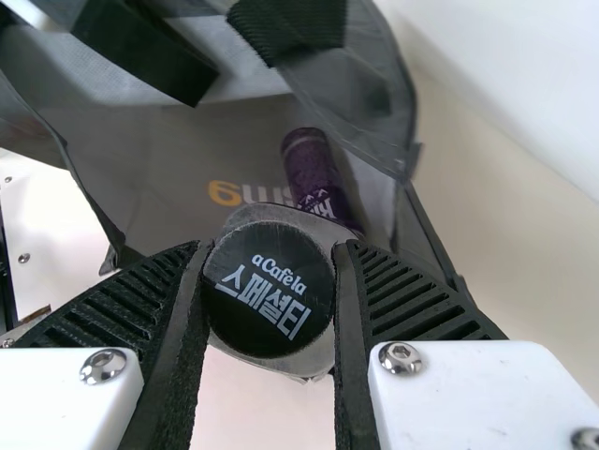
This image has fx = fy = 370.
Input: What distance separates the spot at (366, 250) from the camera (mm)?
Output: Approximately 112 mm.
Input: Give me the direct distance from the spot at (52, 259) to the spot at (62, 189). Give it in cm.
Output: roughly 11.0 cm
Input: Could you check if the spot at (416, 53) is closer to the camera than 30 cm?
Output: nope
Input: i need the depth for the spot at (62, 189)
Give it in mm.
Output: It's about 507 mm away.
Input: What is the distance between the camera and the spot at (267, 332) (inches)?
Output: Maybe 3.9 in.
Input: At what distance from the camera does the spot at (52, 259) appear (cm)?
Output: The camera is 45.1 cm from the spot at (52, 259).
